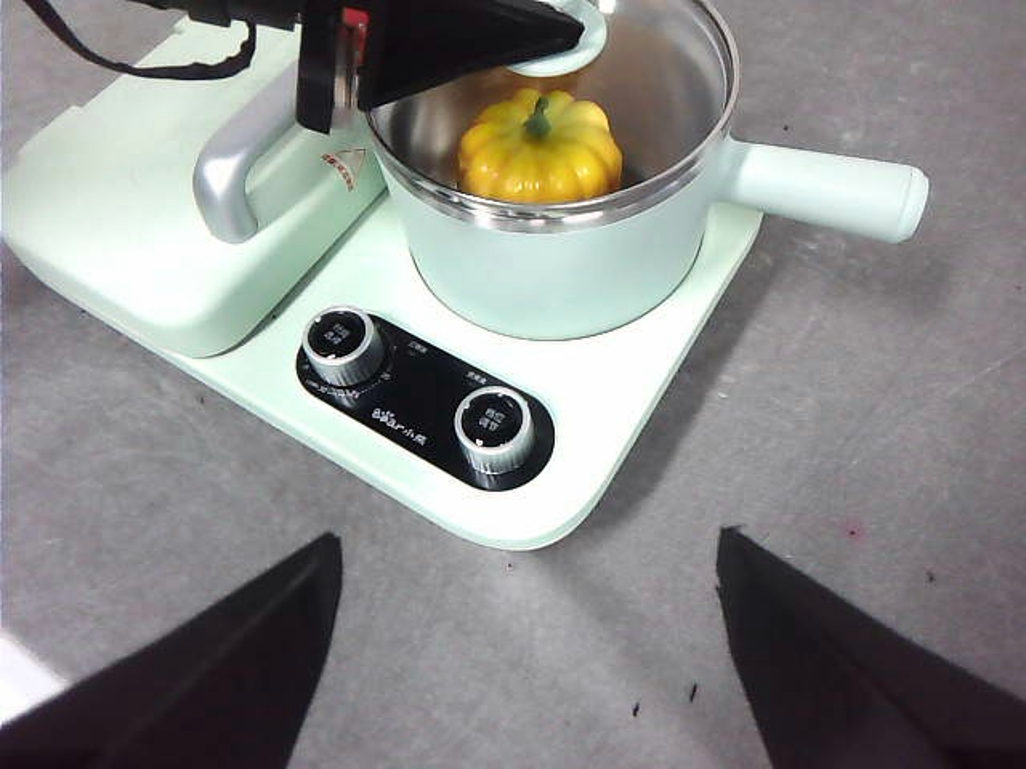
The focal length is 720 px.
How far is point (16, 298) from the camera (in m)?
0.453
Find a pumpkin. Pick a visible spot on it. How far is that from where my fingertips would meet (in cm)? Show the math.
Where the fingertips would meet: at (531, 555), depth ≈ 12.3 cm
Pumpkin: at (541, 148), depth ≈ 33.9 cm
Ahead = object depth - fingertip depth = 33.9 - 12.3 = 21.6 cm
Right of the fingertips ≈ 0.6 cm
Down from the fingertips ≈ -13.9 cm
Straight-line distance = √(ahead² + right² + down²) = √(21.6² + 0.6² + (-13.9)²) = 25.7 cm
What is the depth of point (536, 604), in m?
0.340
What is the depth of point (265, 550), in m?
0.363
